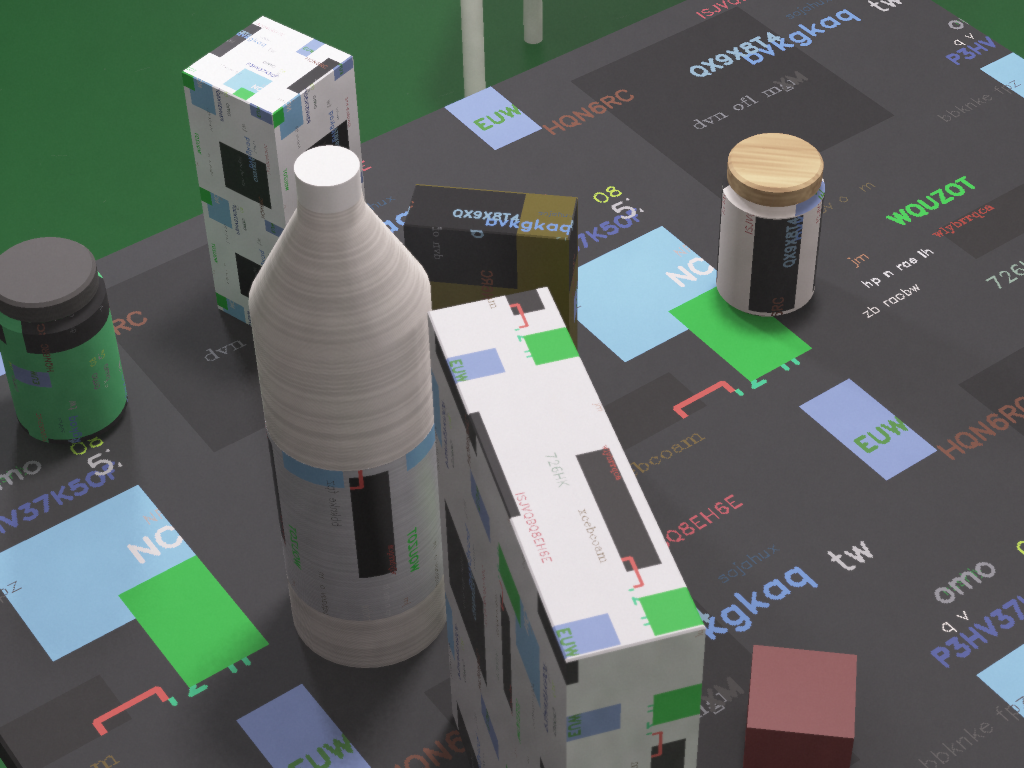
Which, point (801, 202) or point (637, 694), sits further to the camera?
point (801, 202)

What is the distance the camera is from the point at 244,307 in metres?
1.34

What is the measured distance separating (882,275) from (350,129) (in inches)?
14.29

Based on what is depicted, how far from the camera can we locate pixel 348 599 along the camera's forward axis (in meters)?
1.11

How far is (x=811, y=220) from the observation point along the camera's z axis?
51.12 inches

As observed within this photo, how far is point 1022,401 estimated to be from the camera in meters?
1.29

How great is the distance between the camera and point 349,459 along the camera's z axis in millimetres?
1039

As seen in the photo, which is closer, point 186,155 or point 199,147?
point 199,147

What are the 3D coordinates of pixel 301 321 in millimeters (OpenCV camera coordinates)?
(-98, -29, 989)

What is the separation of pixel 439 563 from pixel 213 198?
0.30 m

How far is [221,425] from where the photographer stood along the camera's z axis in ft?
4.23

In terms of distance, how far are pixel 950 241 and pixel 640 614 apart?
0.67 metres

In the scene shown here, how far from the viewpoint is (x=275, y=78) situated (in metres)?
1.23

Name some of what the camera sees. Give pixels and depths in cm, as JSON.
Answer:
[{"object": "bottle", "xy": [350, 422], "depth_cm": 102.1}, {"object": "block", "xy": [800, 709], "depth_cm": 106.0}]

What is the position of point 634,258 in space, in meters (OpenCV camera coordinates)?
(0.081, -0.083, 1.393)

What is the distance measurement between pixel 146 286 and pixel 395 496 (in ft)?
1.26

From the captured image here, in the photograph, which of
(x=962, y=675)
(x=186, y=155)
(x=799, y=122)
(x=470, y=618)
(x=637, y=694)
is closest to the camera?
(x=637, y=694)

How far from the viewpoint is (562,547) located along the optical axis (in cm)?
82.7
